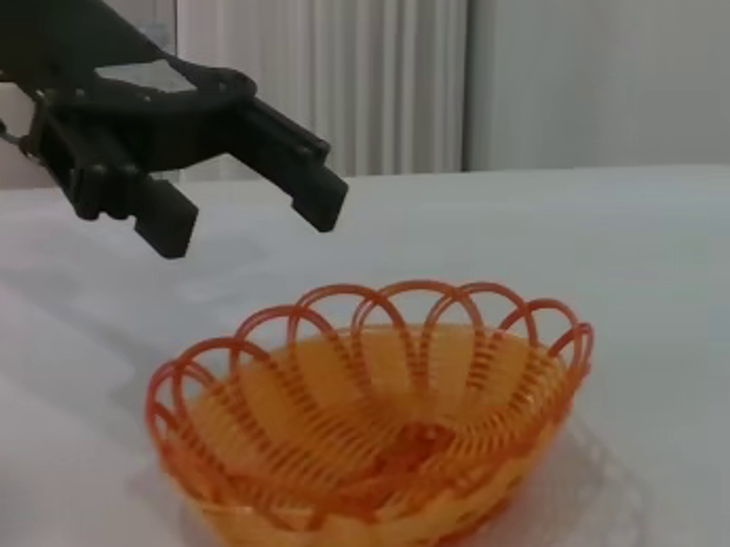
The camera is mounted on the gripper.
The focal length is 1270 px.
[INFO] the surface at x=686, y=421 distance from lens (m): 0.483
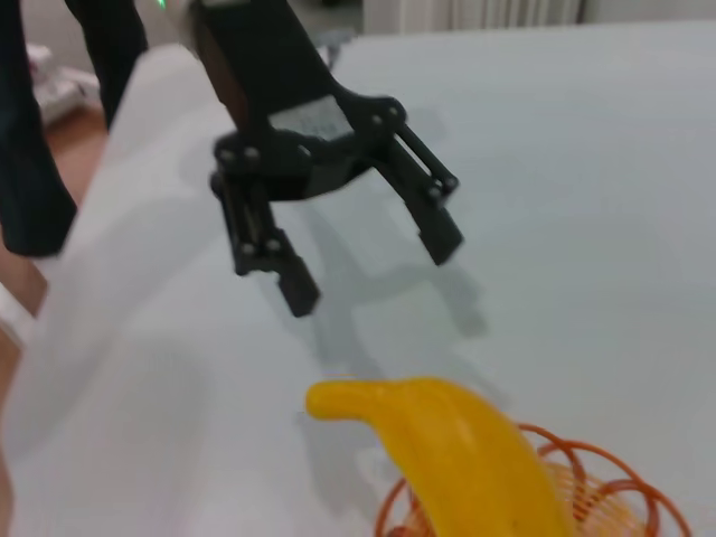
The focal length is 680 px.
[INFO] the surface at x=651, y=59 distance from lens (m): 0.558
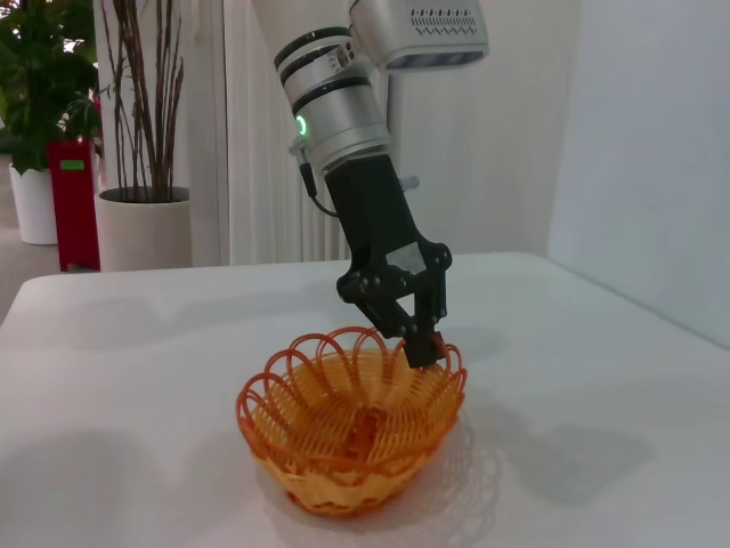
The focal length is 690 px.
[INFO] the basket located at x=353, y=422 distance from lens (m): 0.410
